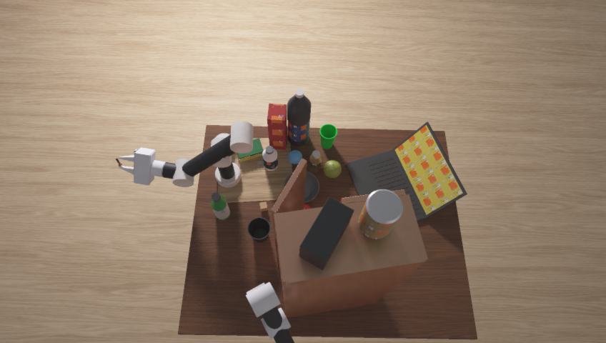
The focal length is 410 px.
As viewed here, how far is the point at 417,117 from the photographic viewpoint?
2654mm

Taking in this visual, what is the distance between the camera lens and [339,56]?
9.380 ft

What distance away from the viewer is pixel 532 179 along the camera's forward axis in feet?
8.14

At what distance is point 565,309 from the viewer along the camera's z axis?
7.074 feet

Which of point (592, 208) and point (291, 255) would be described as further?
point (592, 208)

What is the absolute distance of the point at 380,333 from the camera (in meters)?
1.40

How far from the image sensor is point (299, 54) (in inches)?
112.41

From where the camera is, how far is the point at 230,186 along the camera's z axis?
1602 millimetres

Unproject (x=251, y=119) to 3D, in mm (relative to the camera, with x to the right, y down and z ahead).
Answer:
(-324, -328, 2615)

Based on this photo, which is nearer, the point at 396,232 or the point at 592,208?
the point at 396,232

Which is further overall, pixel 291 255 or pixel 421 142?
pixel 421 142

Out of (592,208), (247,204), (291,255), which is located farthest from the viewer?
(592,208)

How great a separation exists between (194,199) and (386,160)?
1.21 m

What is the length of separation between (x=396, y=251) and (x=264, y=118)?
185.5 cm

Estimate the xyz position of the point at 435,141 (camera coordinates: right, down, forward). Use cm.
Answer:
(49.4, -11.3, 153.9)

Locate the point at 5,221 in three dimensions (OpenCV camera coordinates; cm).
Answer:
(-164.7, 27.9, 228.3)

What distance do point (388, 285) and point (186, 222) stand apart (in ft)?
4.89

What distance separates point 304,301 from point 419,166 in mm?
742

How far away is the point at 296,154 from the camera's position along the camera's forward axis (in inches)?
63.87

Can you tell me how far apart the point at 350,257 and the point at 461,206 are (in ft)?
5.63

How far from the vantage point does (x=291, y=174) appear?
1602 mm

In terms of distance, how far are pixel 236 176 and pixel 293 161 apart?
231mm

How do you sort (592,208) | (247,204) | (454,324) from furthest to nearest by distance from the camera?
1. (592,208)
2. (247,204)
3. (454,324)
